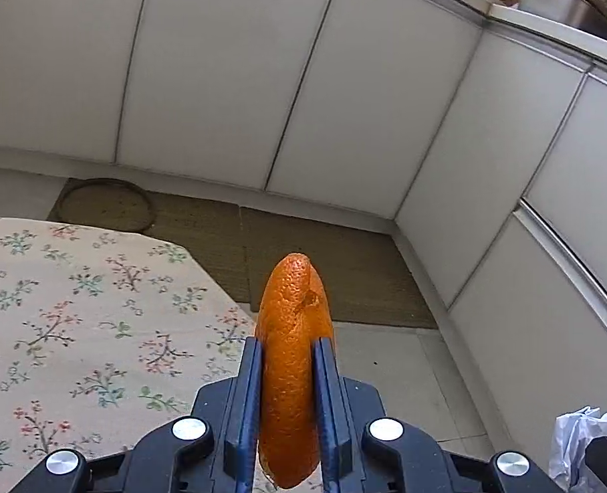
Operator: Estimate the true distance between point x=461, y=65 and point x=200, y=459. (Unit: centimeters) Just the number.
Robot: 110.6
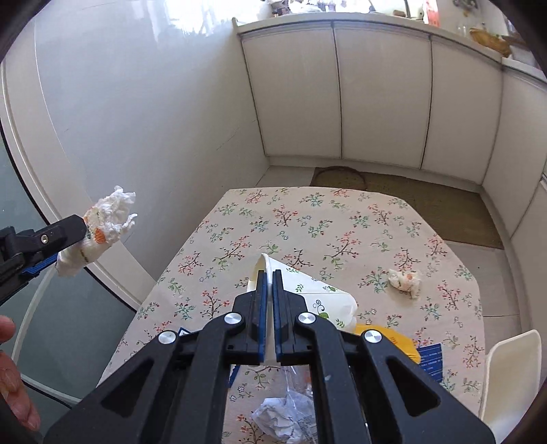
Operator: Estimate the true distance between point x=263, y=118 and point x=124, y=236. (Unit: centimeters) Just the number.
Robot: 80.3
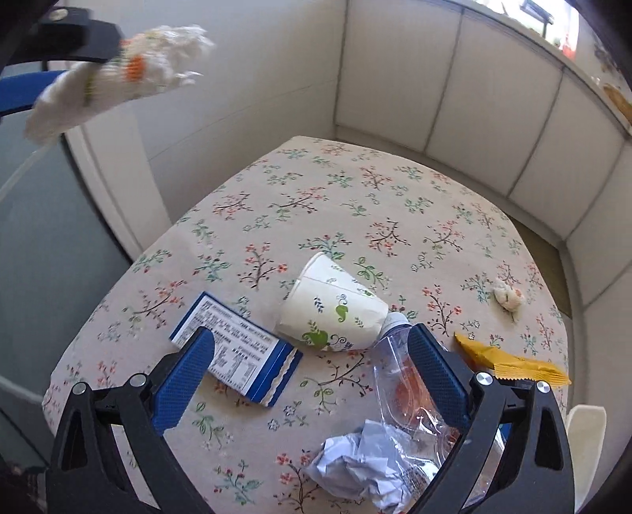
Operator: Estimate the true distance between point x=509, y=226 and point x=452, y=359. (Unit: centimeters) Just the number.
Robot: 41.3
